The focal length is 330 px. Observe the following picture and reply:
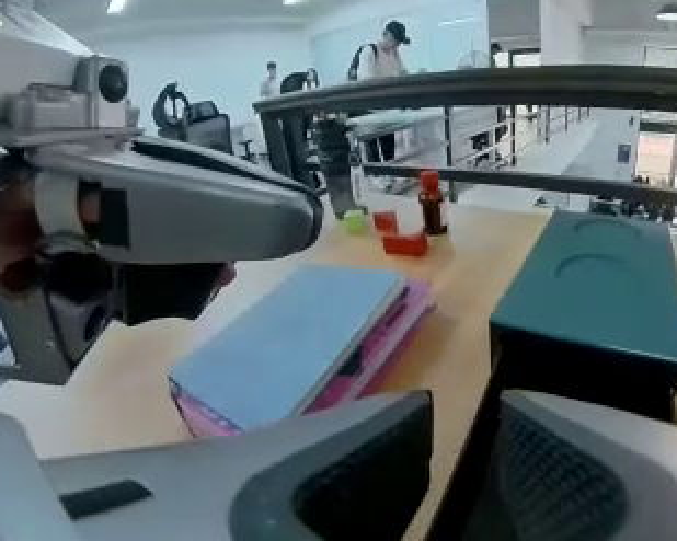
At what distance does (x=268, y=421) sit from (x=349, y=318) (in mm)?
118

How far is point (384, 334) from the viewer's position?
0.317m

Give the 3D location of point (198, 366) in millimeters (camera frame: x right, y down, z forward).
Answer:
(-134, 90, 323)

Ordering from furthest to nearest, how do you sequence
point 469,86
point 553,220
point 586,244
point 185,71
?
point 185,71 > point 469,86 > point 553,220 > point 586,244

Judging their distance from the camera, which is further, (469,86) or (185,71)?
(185,71)

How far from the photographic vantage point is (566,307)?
217 mm

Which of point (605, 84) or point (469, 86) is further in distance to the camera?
point (469, 86)

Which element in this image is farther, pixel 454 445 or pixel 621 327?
pixel 454 445

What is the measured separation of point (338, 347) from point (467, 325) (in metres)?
0.142

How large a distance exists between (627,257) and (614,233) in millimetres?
58

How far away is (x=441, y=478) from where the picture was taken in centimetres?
21.6

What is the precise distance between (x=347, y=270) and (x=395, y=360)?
124 mm

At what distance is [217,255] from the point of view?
128 millimetres

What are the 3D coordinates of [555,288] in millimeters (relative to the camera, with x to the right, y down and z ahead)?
(181, 19, 240)

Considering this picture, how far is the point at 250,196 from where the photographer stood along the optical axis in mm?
122

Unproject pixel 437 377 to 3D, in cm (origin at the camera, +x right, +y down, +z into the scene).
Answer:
(8.5, 10.0, 29.0)

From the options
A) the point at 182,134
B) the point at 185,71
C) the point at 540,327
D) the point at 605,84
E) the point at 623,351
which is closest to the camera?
the point at 623,351

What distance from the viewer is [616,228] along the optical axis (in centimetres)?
28.3

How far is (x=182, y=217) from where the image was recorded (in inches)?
4.67

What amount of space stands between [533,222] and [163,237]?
21.30 inches

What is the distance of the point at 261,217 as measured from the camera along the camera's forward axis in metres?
0.126

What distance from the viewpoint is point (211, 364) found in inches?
12.62

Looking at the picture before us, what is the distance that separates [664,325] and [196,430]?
0.391 m
